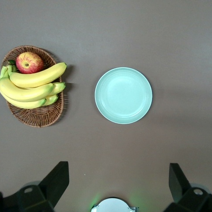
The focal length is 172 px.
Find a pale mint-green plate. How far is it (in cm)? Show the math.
Position in the image: (123, 94)
Edge pixels: (94, 95), (152, 95)
Apparent size = 152 - 94 = 58 px
Real size ≈ 20.0 cm
Distance from the camera = focal length × real size / apparent size = 172 × 20.0 / 58 = 59.3 cm
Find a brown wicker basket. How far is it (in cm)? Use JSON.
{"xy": [36, 116], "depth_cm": 62.4}
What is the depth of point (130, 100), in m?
0.614
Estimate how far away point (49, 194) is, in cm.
11.5
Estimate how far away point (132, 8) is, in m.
0.546
